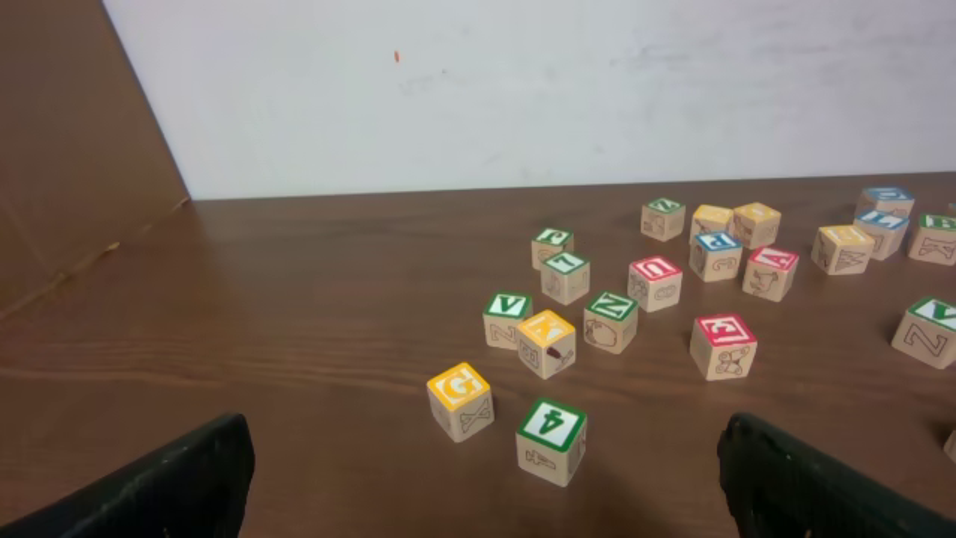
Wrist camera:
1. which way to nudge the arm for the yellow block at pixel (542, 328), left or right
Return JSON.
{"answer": "right"}
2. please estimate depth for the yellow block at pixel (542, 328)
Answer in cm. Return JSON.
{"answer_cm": 33.4}
